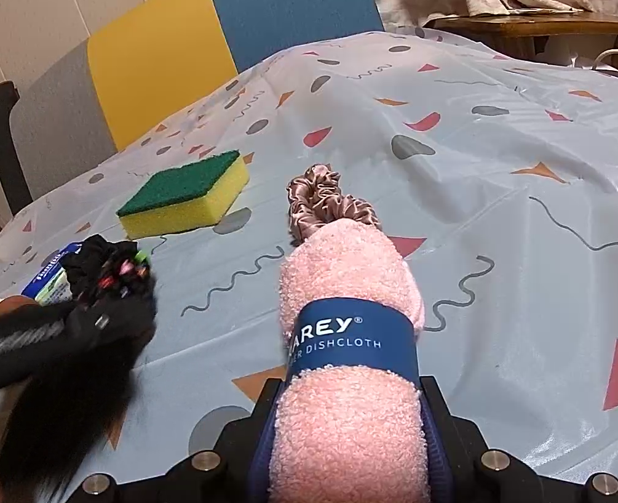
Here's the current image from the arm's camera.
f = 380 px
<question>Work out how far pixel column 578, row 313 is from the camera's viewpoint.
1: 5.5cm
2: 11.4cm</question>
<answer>2</answer>
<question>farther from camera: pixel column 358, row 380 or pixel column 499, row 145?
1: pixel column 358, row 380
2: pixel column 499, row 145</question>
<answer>2</answer>
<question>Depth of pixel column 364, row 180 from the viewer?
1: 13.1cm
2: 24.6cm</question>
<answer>2</answer>
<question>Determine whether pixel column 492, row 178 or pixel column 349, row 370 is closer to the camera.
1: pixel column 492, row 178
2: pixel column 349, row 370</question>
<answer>2</answer>
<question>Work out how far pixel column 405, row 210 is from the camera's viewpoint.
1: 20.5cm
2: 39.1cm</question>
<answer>1</answer>
